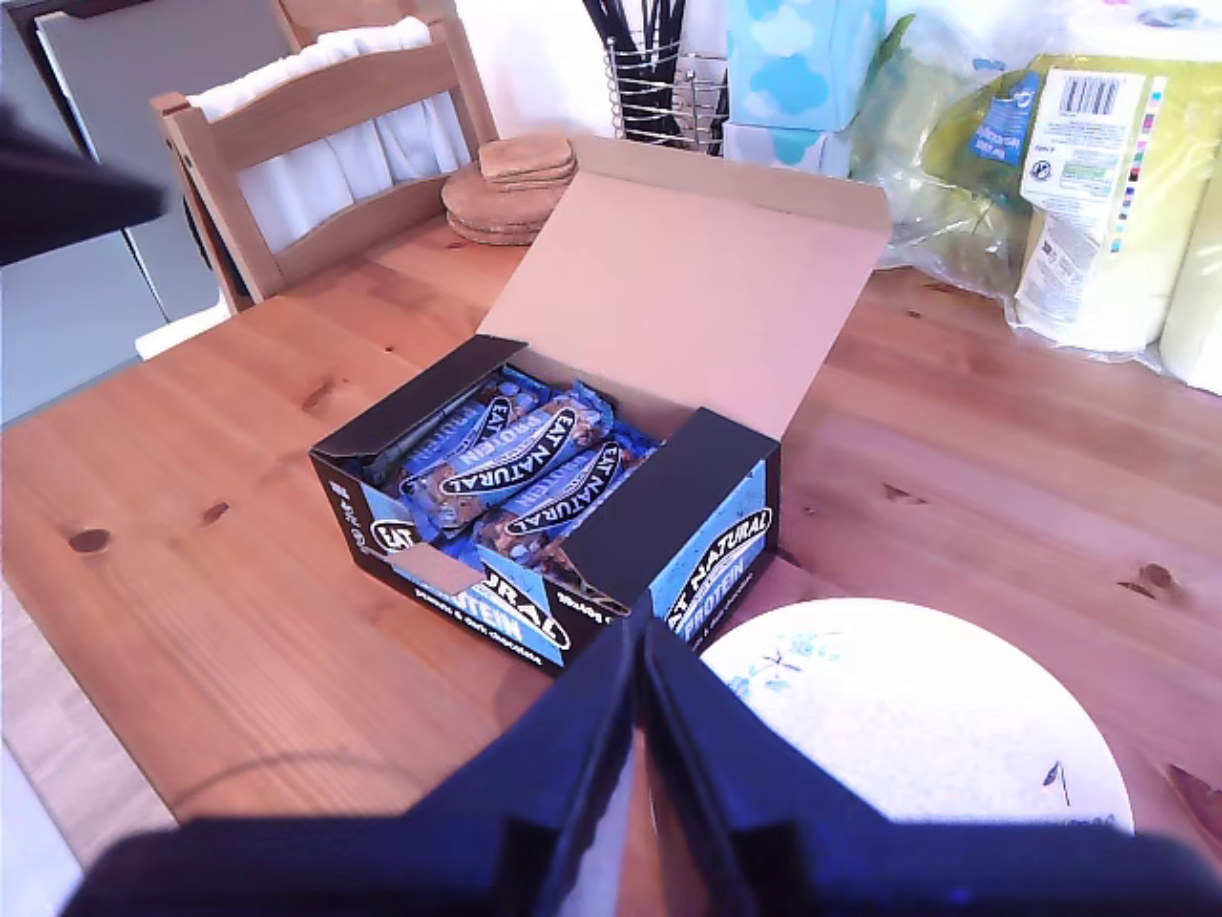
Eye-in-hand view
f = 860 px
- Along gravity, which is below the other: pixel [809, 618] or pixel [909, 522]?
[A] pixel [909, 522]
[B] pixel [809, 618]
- A
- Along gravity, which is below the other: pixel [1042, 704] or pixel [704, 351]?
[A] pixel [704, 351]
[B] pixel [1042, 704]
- B
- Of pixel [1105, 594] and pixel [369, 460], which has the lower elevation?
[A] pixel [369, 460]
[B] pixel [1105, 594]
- B
